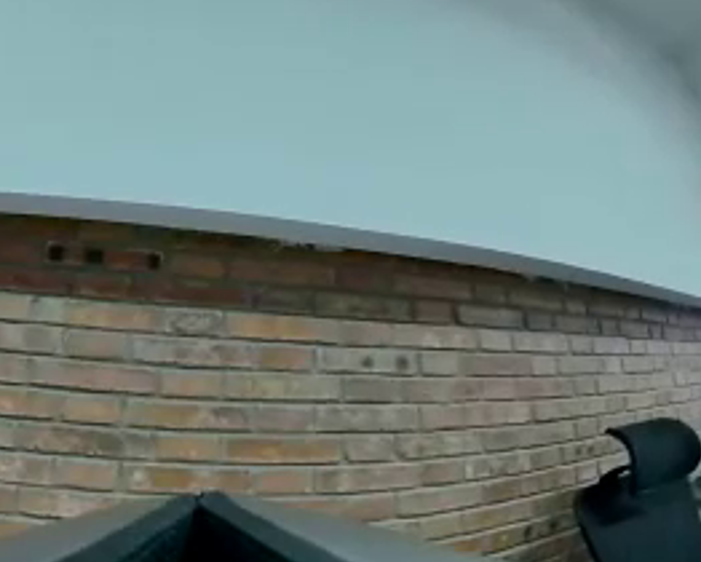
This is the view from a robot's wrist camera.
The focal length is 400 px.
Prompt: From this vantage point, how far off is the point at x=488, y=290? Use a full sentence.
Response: Looking through the camera, the point at x=488, y=290 is about 43.7 in away.

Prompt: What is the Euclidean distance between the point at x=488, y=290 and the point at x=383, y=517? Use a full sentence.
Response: A string stretched from the point at x=488, y=290 to the point at x=383, y=517 would measure 24.2 in.

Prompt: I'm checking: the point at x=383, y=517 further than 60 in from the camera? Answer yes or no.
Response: No.

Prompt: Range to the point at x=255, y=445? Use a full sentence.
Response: The point at x=255, y=445 lies at roughly 28.4 in from the camera.

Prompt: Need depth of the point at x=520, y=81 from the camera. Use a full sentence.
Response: The camera sees the point at x=520, y=81 at a depth of 49.7 in.

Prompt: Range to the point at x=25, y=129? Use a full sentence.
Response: In this image, the depth of the point at x=25, y=129 is roughly 21.2 in.

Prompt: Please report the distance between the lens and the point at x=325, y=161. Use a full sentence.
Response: Relative to the camera, the point at x=325, y=161 sits at a depth of 31.7 in.

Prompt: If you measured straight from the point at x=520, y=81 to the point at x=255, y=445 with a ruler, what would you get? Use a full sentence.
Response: Taking depth into account, the point at x=520, y=81 and the point at x=255, y=445 are 50.9 in apart.

